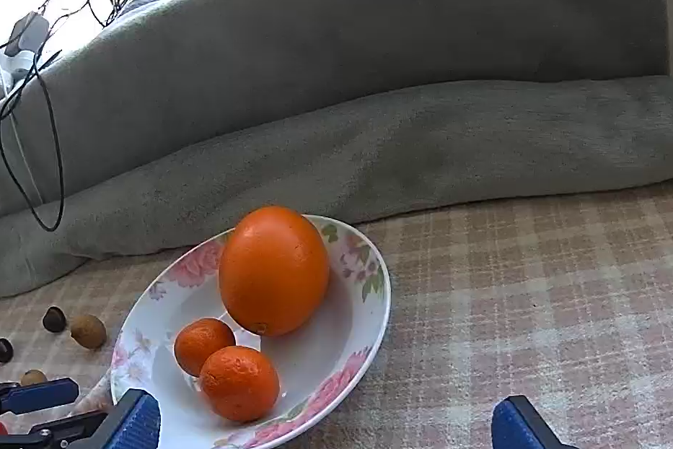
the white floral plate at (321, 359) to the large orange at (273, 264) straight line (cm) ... 5.7
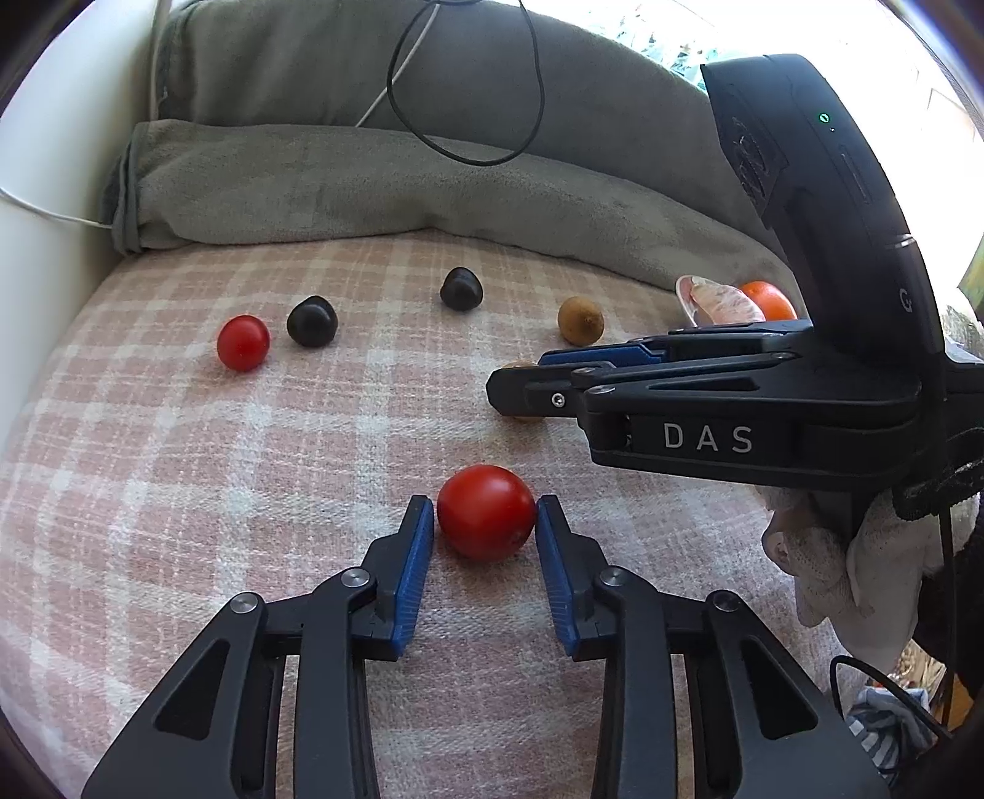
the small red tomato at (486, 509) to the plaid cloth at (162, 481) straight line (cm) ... 12.2
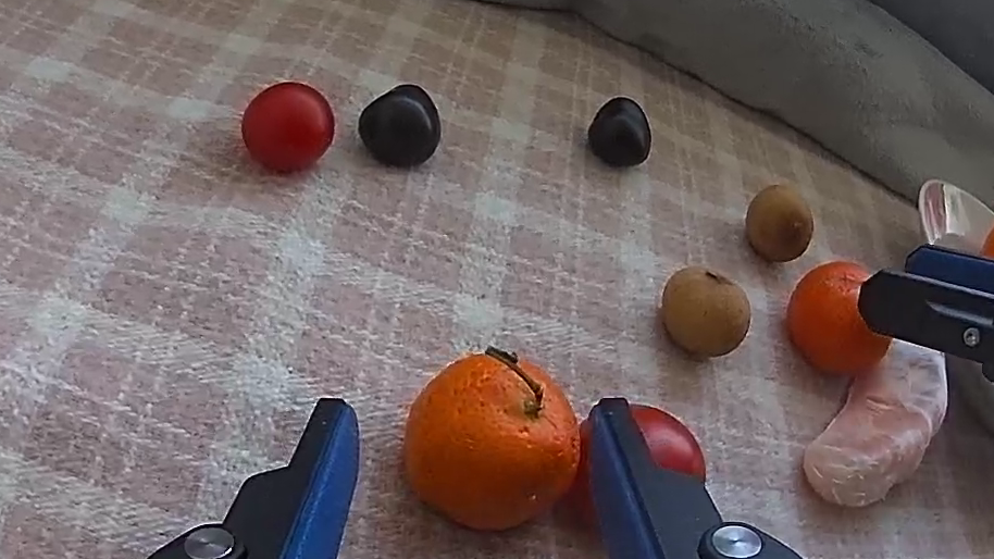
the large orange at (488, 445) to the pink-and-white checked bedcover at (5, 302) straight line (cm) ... 11.0
